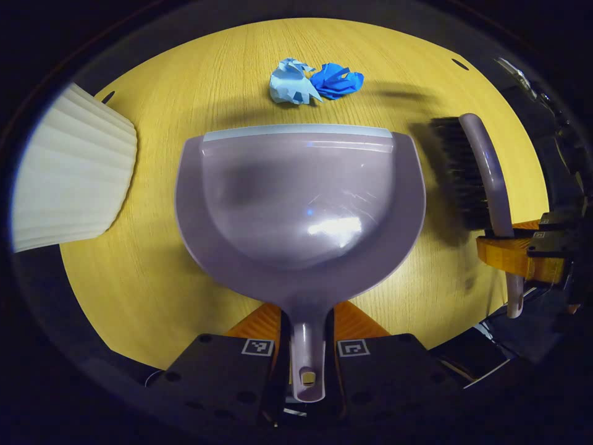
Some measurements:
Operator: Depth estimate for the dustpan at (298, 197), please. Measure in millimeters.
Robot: 173 mm or so.
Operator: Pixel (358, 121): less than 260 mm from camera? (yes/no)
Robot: Yes.
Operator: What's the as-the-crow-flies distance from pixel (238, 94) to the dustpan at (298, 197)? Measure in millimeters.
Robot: It comes to 186 mm.
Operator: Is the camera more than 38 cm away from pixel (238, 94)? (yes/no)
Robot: No.
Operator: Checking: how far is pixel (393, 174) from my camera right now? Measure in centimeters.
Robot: Approximately 16.6 cm.
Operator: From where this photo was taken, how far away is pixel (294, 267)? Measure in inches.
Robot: Close to 6.4 in.
